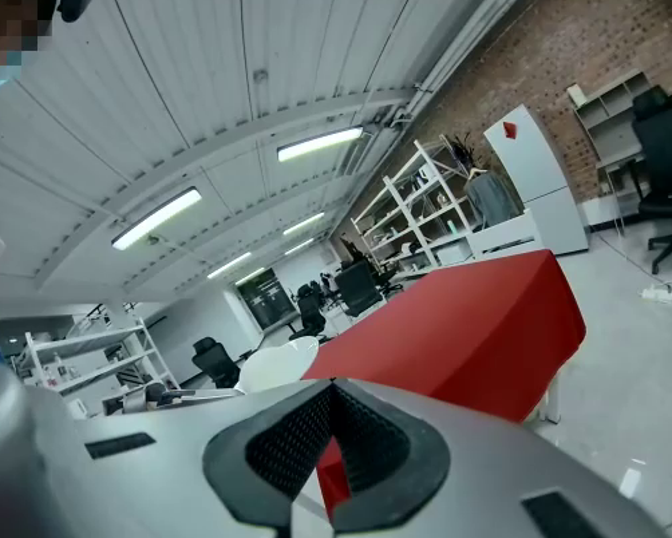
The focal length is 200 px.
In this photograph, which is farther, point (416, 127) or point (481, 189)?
point (416, 127)

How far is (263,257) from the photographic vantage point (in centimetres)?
492.7

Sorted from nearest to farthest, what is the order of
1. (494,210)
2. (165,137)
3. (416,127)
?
(165,137) < (494,210) < (416,127)

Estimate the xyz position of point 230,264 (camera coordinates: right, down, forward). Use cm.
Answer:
(-250.6, -13.4, 449.2)

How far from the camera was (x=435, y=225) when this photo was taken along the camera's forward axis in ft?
10.780

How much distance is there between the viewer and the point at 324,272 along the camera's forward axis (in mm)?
5251

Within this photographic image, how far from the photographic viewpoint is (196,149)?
162.8 cm

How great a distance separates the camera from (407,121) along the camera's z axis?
2.594 meters

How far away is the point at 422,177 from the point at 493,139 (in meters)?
1.165

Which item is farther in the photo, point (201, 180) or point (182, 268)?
point (182, 268)

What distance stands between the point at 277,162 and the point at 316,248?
2.761 meters

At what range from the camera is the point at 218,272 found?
4435 mm

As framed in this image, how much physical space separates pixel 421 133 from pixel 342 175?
5.513 ft

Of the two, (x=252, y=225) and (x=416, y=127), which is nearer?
(x=416, y=127)

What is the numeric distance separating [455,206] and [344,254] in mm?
3290

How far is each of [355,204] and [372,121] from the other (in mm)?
2366

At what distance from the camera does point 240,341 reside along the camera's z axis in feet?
14.217

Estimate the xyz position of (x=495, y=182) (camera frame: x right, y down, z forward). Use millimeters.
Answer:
(1697, -942, 1759)

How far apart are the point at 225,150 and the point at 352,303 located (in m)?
2.174

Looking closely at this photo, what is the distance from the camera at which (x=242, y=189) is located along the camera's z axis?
2930 millimetres

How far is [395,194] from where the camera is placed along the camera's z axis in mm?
3125

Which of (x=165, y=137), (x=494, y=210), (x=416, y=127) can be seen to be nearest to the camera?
(x=165, y=137)

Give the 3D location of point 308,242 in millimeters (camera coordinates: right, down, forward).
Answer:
(-712, -684, 5210)
